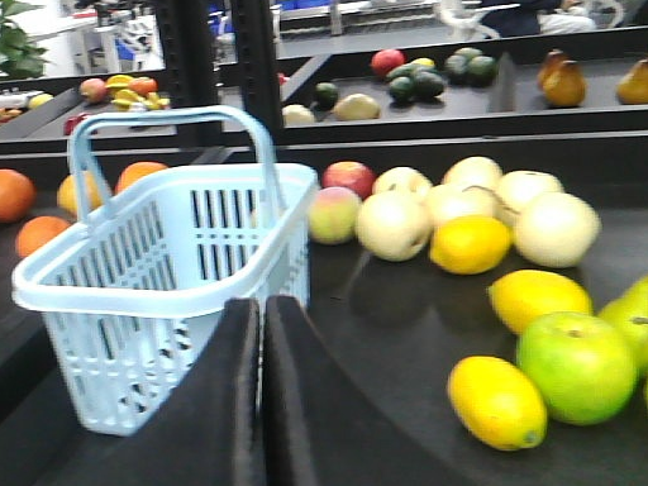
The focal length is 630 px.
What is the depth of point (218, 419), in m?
0.076
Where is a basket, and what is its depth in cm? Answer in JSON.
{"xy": [215, 224], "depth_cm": 69.8}
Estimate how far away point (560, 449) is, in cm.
45.4
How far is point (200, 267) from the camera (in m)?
0.720
